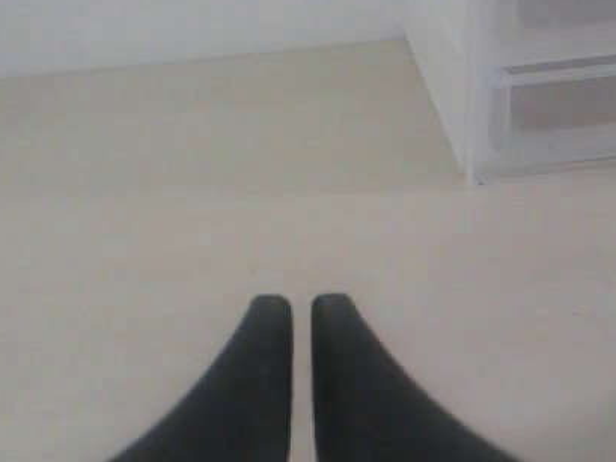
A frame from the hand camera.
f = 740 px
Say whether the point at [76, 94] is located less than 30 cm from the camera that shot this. No.
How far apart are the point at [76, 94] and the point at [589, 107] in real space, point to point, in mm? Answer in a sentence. The estimated distance from the point at [589, 107] to the point at [76, 94] is 413 mm.
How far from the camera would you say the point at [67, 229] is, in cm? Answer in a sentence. The range from the camera to the point at [67, 229] is 46.9 cm.
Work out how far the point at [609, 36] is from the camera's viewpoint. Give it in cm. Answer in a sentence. Relative to the camera, the point at [609, 36] sits at a depth of 41.2 cm.
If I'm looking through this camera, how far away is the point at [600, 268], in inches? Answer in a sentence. The depth of the point at [600, 268] is 15.7 in.
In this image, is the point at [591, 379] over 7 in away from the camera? Yes.
